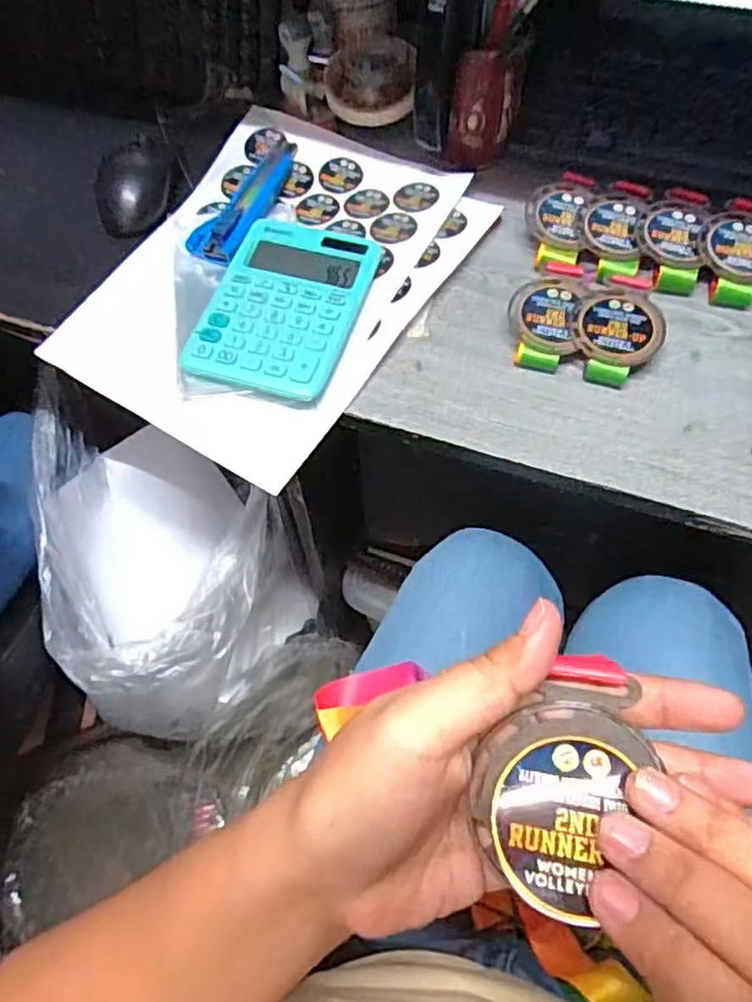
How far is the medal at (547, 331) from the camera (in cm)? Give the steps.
Edges: (547, 277), (547, 373)
Physical span: about 6.8 cm
Span in pixels = 373 - 277 = 96 px
Focal length: about 680 px
Distance = focal length * physical span / span in pixels = 680 * 6.8 / 96 = 48.2 cm
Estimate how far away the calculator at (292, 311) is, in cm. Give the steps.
Edges: (313, 227), (244, 389)
Physical span: about 12.6 cm
Span in pixels = sqrt((313 - 244)^2 + (389 - 227)^2) = 176 px
Distance = focal length * physical span / span in pixels = 680 * 12.6 / 176 = 48.7 cm
